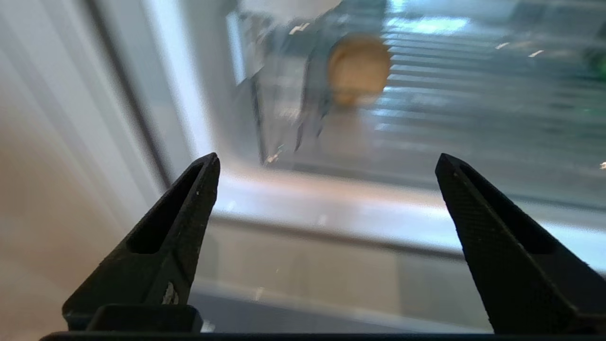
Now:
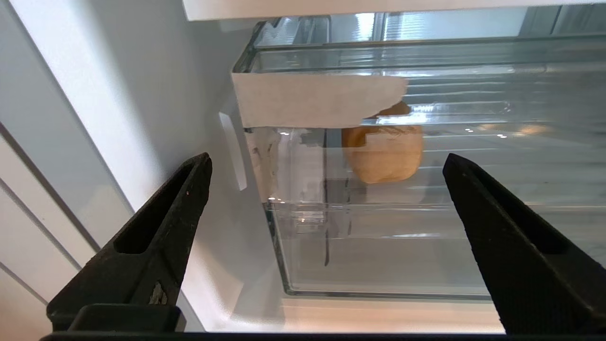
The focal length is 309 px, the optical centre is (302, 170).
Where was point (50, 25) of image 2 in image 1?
out of view
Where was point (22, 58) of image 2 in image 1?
out of view
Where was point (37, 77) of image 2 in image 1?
out of view
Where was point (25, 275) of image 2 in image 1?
[85, 125]
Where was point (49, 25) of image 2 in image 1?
out of view
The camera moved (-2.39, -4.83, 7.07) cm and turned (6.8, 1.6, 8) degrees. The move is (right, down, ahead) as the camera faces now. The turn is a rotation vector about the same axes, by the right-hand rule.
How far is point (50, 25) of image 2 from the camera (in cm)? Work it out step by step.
Same point in image 1: out of view, so can't triangulate
Depth by eye ~ 8.1 cm
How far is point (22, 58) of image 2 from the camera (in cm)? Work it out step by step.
Same point in image 1: out of view, so can't triangulate
Depth by eye ~ 8.5 cm
